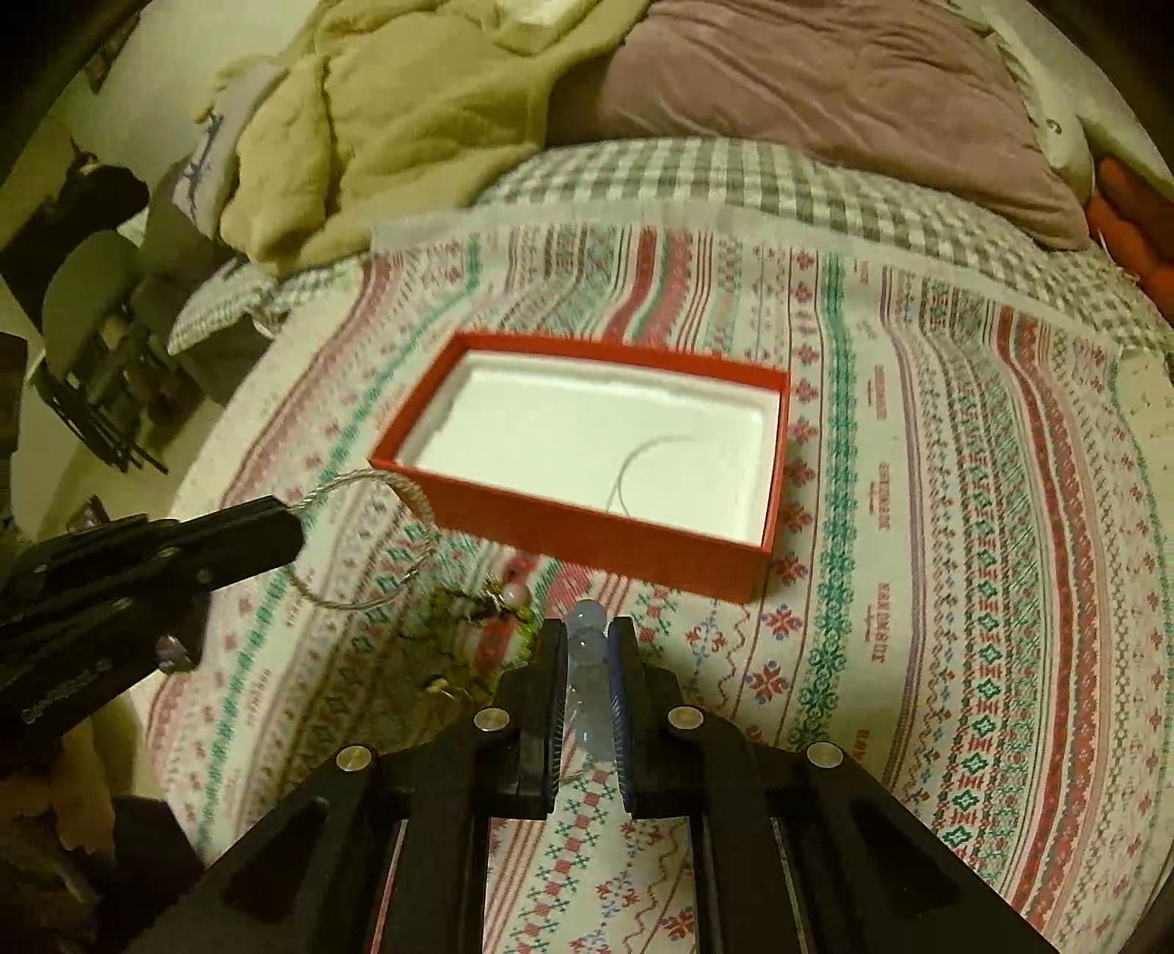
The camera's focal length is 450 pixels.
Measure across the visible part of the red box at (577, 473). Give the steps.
Actual size ≈ 10.5 cm
Endpoints: (559, 557), (607, 343)
Apparent size = √((607 − 559)² + (557 − 343)²) = 219 px
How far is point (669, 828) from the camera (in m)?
0.151
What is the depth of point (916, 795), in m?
0.129
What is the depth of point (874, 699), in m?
0.155
